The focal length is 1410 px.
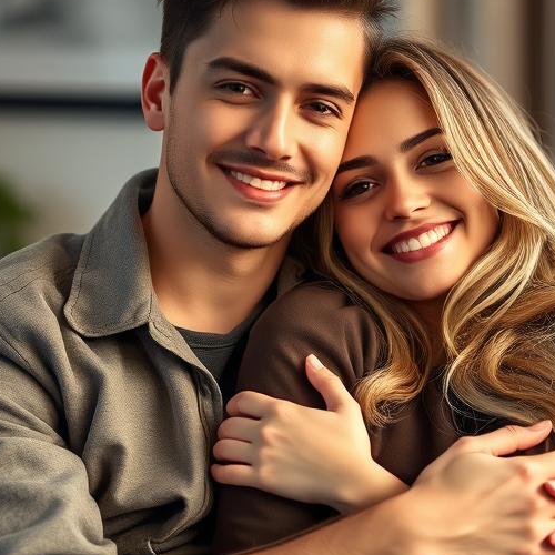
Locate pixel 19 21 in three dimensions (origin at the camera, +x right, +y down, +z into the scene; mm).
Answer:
(-822, -813, 4563)

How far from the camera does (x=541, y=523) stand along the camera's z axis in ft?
4.80

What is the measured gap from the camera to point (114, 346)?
1606mm

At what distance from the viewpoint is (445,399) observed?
161 cm

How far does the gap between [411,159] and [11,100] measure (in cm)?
310

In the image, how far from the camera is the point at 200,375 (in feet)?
5.31

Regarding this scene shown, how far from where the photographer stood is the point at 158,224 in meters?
1.75

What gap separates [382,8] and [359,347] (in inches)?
17.7

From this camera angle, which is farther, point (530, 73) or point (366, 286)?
point (530, 73)

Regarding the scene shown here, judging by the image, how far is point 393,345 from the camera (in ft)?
5.43

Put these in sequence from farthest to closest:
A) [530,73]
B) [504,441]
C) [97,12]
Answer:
[97,12] → [530,73] → [504,441]

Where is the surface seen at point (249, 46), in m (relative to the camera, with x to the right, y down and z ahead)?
(-0.03, -0.27, 1.66)

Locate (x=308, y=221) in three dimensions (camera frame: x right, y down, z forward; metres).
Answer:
(0.04, -0.07, 1.82)

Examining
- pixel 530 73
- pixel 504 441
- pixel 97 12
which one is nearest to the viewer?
pixel 504 441

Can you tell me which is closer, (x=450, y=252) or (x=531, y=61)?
(x=450, y=252)

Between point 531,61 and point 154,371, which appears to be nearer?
point 154,371

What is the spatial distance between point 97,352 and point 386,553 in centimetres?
41

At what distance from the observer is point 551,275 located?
5.67ft

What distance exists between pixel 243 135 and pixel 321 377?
31 cm

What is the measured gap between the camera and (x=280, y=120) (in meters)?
1.65

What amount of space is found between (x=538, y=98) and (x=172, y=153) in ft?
6.81

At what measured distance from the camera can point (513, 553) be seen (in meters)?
1.45

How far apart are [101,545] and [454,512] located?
1.21 feet
